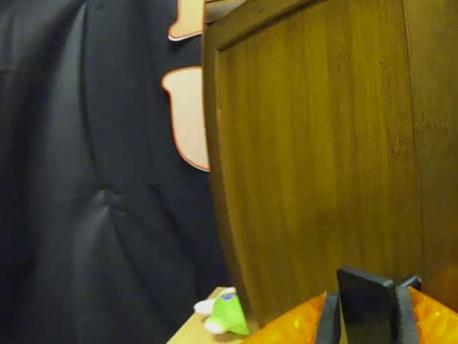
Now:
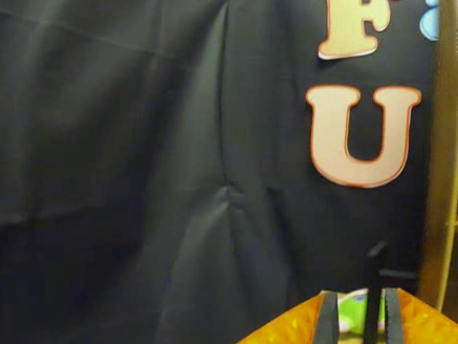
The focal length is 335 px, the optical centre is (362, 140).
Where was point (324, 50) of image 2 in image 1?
[173, 33]
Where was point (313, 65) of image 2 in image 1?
[167, 50]
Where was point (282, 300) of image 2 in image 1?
[193, 299]
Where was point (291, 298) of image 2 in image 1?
[202, 295]
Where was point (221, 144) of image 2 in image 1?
[92, 147]
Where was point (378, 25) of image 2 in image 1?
out of view
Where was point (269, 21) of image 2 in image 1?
[126, 13]
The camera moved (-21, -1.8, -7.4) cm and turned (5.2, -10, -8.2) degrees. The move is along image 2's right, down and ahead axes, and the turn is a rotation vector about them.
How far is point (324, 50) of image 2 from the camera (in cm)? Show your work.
Match in image 1: (173, 33)
Lens distortion: too large to triangulate
Depth: about 95.9 cm
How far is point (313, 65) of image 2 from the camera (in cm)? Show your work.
Match in image 1: (167, 50)
Lens distortion: too large to triangulate
Depth: about 96.8 cm
